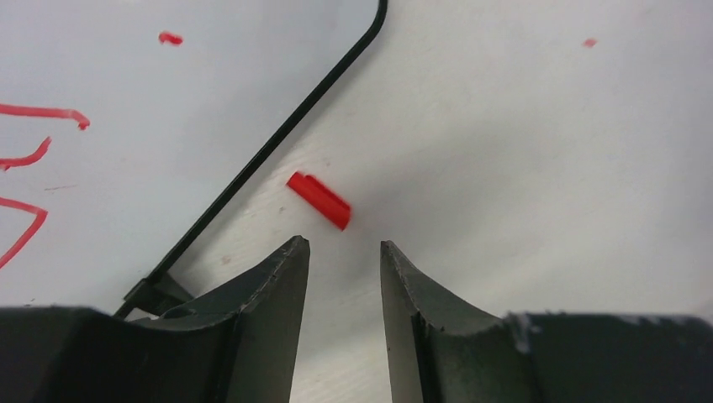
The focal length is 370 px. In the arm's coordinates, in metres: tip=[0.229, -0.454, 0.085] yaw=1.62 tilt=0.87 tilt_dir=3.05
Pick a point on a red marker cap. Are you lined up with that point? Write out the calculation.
Red marker cap: at (325, 201)
Where the gripper would land if it went straight down: (328, 231)
Gap right in the picture ≈ -0.002 m
Gap up in the picture ≈ 0.018 m
Picture right, in the arm's axes = (cos(yaw), sin(yaw)) = (cos(1.62), sin(1.62)) = (-0.049, 0.999)
Picture up, in the arm's axes = (-sin(yaw), cos(yaw)) = (-0.999, -0.049)
Move = gap right × picture right + gap up × picture up = -0.002 × (-0.049, 0.999) + 0.018 × (-0.999, -0.049) = (-0.018, -0.003) m
Target = tip + move = (0.229, -0.454) + (-0.018, -0.003) = (0.211, -0.457) m
Length of the move = √((-0.018)² + (-0.003)²) = 0.018 m
Lined up (within 0.02 m)? 0.018 < 0.02, so yes
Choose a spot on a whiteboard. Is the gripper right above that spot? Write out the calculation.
Whiteboard: at (110, 186)
Where the gripper would land if it went straight down: (328, 231)
Gap right in the picture ≈ -0.097 m
Gap up in the picture ≈ 0.024 m
Picture right, in the arm's axes = (cos(yaw), sin(yaw)) = (cos(1.62), sin(1.62)) = (-0.049, 0.999)
Picture up, in the arm's axes = (-sin(yaw), cos(yaw)) = (-0.999, -0.049)
Move = gap right × picture right + gap up × picture up = -0.097 × (-0.049, 0.999) + 0.024 × (-0.999, -0.049) = (-0.019, -0.098) m
Target = tip + move = (0.229, -0.454) + (-0.019, -0.098) = (0.210, -0.552) m
Length of the move = √((-0.019)² + (-0.098)²) = 0.100 m
Lined up (within 0.02 m)? 0.100 ≥ 0.02, so no
